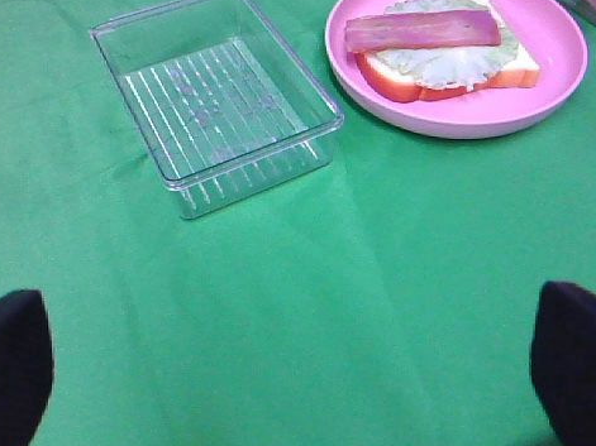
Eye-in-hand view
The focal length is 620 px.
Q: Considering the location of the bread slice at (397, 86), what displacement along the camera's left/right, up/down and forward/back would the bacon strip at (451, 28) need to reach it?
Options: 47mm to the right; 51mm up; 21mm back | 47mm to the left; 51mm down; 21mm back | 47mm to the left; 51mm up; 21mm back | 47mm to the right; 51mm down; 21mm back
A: 47mm to the left; 51mm down; 21mm back
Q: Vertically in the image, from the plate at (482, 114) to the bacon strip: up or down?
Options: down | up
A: up
